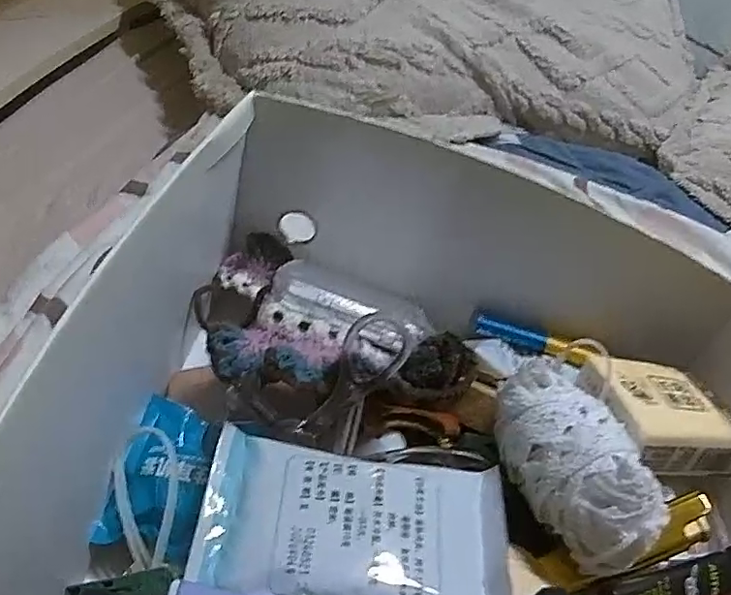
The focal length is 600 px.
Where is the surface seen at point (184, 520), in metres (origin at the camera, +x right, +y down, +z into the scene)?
(-0.059, 0.071, 0.176)

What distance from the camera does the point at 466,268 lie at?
29.0 centimetres

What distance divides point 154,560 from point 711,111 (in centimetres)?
74.2

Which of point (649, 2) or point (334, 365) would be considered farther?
point (649, 2)

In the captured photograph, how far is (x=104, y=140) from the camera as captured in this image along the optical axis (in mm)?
424

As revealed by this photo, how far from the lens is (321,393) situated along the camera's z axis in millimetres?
203

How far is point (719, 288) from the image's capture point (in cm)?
26.3

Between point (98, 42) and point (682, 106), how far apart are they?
65.8 cm

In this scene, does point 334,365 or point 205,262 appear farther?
point 205,262

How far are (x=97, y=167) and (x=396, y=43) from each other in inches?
9.72

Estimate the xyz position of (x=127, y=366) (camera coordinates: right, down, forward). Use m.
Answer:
(-0.079, 0.021, 0.186)

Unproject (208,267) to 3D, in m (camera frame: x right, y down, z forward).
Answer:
(-0.070, -0.015, 0.265)

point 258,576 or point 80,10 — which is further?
point 80,10

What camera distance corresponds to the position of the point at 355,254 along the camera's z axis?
0.296m

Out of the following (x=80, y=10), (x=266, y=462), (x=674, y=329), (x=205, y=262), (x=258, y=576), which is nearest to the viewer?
(x=258, y=576)

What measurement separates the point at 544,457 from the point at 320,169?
0.530 ft

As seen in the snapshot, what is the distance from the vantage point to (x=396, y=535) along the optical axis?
0.547 ft

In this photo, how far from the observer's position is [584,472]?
0.571 feet

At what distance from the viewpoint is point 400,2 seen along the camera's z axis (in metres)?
0.475

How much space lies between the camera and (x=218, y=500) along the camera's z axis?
0.549ft

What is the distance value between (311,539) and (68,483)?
74mm

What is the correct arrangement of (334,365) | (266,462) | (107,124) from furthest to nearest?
(107,124)
(334,365)
(266,462)

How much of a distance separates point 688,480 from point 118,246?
0.235 meters
